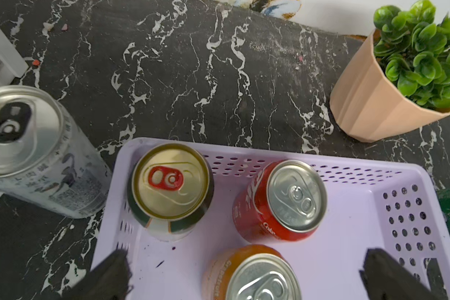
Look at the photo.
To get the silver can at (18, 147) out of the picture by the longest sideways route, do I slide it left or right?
right
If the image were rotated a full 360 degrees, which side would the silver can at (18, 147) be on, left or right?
left
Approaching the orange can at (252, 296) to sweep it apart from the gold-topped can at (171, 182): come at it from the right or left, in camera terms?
left
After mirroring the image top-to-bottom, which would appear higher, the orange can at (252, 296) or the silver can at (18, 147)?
the orange can
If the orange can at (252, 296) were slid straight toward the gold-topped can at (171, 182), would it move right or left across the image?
left
